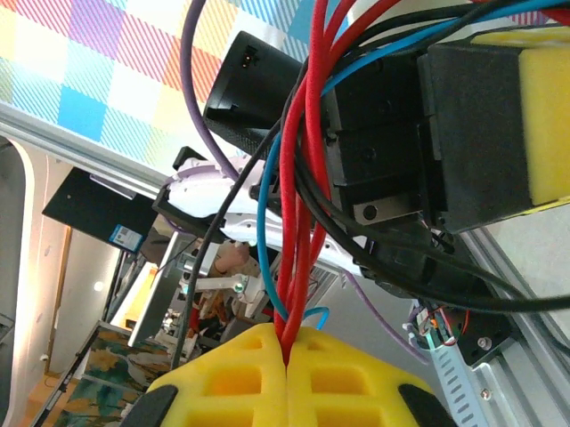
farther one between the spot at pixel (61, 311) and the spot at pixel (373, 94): the spot at pixel (61, 311)
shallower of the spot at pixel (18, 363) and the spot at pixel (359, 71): the spot at pixel (359, 71)
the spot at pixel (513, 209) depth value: 9.0 centimetres
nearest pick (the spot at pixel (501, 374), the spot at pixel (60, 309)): the spot at pixel (501, 374)
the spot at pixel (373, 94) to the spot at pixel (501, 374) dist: 36.1 centimetres
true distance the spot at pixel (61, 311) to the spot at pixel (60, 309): 5.0 centimetres
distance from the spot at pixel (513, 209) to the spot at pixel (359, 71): 6.5 centimetres
